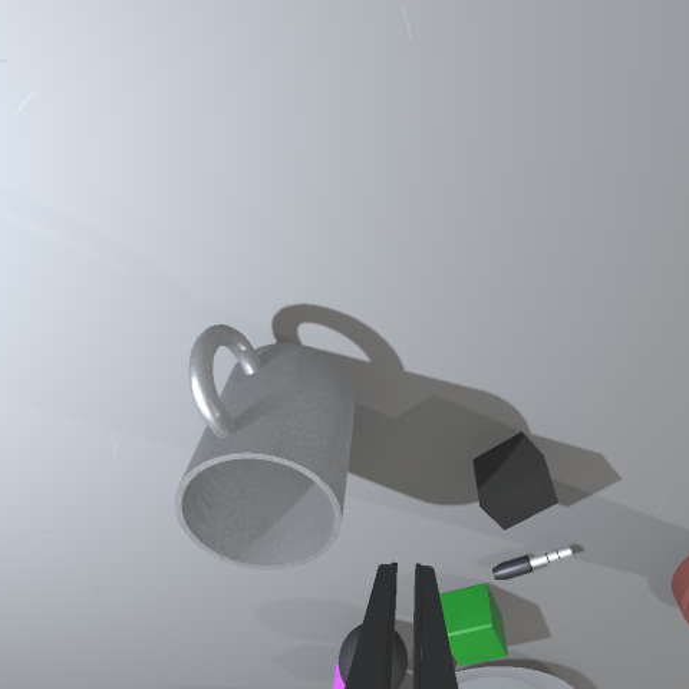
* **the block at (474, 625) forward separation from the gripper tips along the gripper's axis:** 15.5 cm
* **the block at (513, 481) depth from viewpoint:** 31.7 cm
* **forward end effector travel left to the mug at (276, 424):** 10.9 cm
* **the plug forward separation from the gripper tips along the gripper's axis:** 17.7 cm
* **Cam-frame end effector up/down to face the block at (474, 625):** down
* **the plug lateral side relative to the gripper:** right
